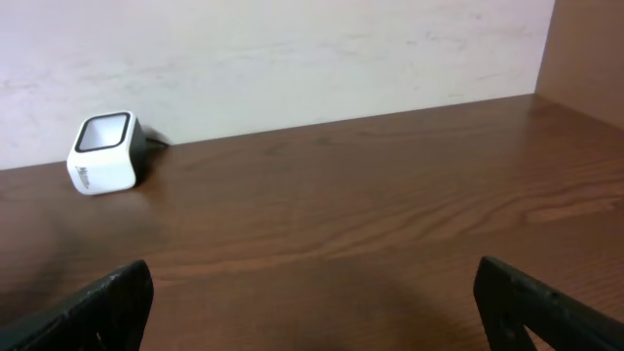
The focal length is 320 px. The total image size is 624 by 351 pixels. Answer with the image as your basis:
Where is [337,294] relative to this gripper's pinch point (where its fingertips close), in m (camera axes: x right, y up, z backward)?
(0.026, -0.072, -0.186)

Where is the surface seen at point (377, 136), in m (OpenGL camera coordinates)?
(0.117, 0.066, -0.543)

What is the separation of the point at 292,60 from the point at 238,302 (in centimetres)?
41.1

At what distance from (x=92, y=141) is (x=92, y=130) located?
0.027m

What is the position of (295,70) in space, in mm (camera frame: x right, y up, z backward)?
(-24, 183, -558)

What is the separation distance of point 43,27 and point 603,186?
80.1cm

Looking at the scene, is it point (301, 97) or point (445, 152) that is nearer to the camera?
point (445, 152)

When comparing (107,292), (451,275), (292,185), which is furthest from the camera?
(292,185)

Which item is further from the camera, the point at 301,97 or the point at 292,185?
the point at 301,97

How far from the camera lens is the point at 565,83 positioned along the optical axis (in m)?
0.562

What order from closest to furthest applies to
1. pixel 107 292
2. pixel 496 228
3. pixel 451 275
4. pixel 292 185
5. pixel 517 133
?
pixel 107 292, pixel 451 275, pixel 496 228, pixel 292 185, pixel 517 133

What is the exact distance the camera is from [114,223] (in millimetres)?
406

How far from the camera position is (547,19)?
56.6 cm

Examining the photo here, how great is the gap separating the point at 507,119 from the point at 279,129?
40.9 centimetres

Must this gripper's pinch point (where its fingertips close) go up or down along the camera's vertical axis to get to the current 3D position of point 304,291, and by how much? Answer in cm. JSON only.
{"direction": "down", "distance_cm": 7.1}

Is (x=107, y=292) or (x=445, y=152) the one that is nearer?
(x=107, y=292)

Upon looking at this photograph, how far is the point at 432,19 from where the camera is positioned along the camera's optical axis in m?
0.542

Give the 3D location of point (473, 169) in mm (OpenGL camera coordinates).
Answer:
(224, 7, -429)

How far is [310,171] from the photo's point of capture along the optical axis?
466 mm

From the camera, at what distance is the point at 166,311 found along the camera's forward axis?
0.930 ft

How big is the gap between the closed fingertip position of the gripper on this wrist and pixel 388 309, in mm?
196

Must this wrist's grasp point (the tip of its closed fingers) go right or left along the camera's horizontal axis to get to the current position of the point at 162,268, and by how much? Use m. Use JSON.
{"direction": "left", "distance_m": 0.154}

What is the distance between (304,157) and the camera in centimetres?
50.4

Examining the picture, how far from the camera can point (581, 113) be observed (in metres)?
0.542

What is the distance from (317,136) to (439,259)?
31.9 cm

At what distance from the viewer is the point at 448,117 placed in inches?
22.88

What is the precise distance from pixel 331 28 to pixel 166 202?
1.248 feet
